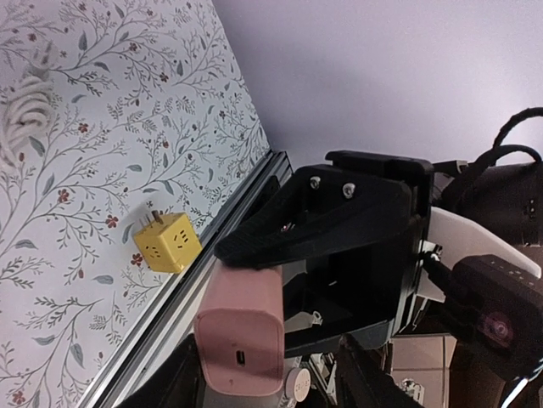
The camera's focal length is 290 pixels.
What's the depth of point column 260, row 285 in this frame? Tell me briefly.
The depth at point column 260, row 285 is 0.090 m.
I'd like the distance from the camera to point column 176, row 248. Use a full sentence.
Seen from the camera, point column 176, row 248 lies at a depth of 0.350 m.
How far off is point column 260, row 285 from point column 47, row 83? Use a full sentence.
Point column 47, row 83 and point column 260, row 285 are 0.295 m apart.
Is point column 76, row 170 nearer to the camera than point column 439, row 107, or the other way round? Use a full sentence.
Of point column 439, row 107 and point column 76, row 170, the camera is closer to point column 76, row 170.
